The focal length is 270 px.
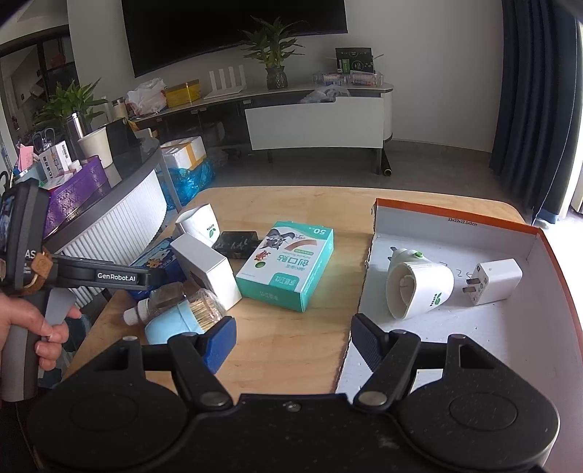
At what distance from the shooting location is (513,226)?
0.244 m

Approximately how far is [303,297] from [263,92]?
1.220 metres

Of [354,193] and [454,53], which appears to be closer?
[354,193]

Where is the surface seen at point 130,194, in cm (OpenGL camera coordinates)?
(-38.6, 14.6, -55.5)

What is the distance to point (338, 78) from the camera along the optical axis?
3.441 feet

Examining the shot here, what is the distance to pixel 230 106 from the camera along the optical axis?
4.359ft

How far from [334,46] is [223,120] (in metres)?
0.772

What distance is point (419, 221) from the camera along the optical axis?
0.292 meters

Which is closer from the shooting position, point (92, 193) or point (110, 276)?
point (110, 276)

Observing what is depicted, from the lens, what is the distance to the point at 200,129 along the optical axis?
1.297 metres

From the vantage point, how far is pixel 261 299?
0.264 metres

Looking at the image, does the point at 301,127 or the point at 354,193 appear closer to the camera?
the point at 354,193

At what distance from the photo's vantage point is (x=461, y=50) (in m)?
0.915

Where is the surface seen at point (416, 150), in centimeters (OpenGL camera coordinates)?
(73.4, 62.5, -141.8)

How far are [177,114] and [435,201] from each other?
1423 mm

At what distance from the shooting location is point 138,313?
0.243 meters

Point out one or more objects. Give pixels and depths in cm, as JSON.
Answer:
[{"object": "plaster box", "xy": [287, 266], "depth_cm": 25.7}, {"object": "adapter", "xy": [495, 280], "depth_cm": 19.8}, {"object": "open box", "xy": [455, 218], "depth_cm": 27.3}]

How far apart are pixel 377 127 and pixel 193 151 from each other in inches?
33.90
